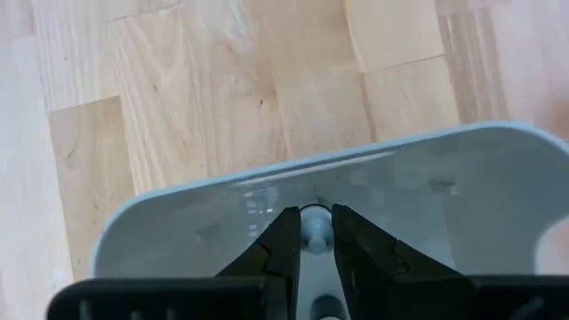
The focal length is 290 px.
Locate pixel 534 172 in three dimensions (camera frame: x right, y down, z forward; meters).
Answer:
(0.072, 0.003, 0.083)

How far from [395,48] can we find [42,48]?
210mm

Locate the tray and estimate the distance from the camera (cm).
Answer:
(427,204), 14.6 cm

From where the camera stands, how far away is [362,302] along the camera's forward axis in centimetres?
7.6

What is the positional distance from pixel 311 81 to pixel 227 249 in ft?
0.329

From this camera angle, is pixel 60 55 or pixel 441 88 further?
pixel 60 55

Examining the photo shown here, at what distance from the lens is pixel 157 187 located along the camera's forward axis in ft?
0.542

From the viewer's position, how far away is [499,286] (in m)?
0.036

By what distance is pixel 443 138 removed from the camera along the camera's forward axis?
0.252 ft

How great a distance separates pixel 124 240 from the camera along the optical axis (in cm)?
8.9

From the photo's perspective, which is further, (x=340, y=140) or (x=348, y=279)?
(x=340, y=140)

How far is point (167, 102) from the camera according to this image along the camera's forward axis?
0.166 meters

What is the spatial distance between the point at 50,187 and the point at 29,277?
56 millimetres

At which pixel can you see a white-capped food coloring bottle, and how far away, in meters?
(316, 230), 0.102 meters

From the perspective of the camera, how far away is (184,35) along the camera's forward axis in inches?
6.53

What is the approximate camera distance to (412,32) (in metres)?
0.155

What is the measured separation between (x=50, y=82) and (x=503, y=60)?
260mm

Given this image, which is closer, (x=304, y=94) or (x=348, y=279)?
(x=348, y=279)

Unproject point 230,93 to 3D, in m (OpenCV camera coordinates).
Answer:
(-0.032, -0.039, 0.163)
